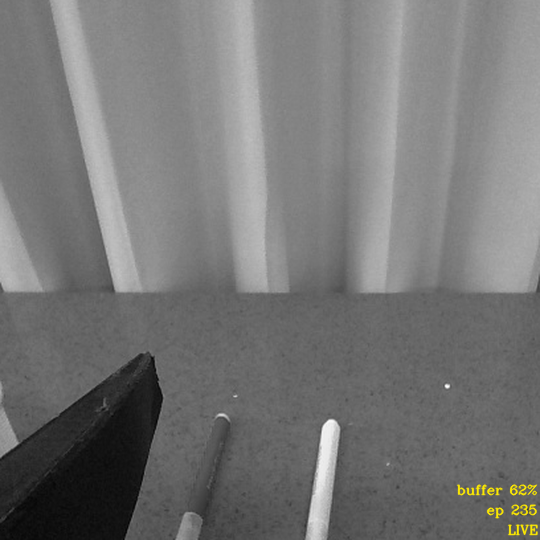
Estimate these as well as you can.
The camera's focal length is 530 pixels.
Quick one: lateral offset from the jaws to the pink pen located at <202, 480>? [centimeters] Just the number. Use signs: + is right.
-10
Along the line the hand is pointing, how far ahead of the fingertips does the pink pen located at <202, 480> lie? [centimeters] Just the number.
18
